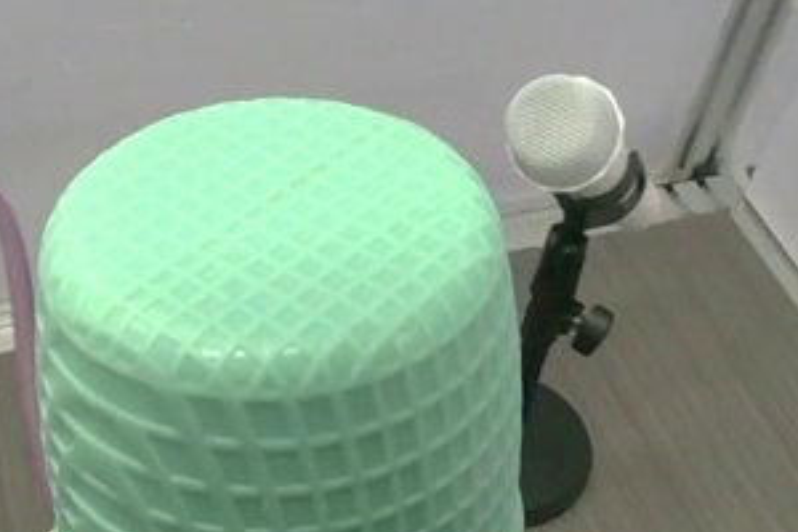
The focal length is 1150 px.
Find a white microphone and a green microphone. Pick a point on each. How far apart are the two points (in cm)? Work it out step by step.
White microphone: at (575, 160), depth ≈ 47.3 cm
Green microphone: at (277, 309), depth ≈ 8.4 cm
Difference in the image plane ≈ 14.6 cm
Depth difference = 47.3 - 8.4 = 38.9 cm
Straight-line distance = √(difference in the image plane² + depth difference²) = √(14.6² + 38.9²) = 41.5 cm
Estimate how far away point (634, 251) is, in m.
0.856
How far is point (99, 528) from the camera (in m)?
0.098
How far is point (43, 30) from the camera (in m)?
0.683
